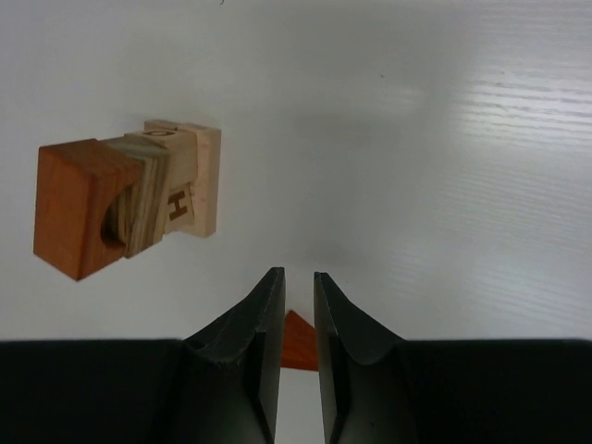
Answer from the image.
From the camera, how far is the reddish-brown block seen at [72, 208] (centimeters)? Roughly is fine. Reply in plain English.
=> 16 cm, roughly.
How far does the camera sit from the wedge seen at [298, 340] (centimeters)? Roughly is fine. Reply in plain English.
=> Roughly 25 cm.
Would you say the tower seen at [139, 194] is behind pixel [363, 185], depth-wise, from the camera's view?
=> No
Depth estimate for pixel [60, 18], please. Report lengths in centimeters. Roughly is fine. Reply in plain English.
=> It's 25 cm away.
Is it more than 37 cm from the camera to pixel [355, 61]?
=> No
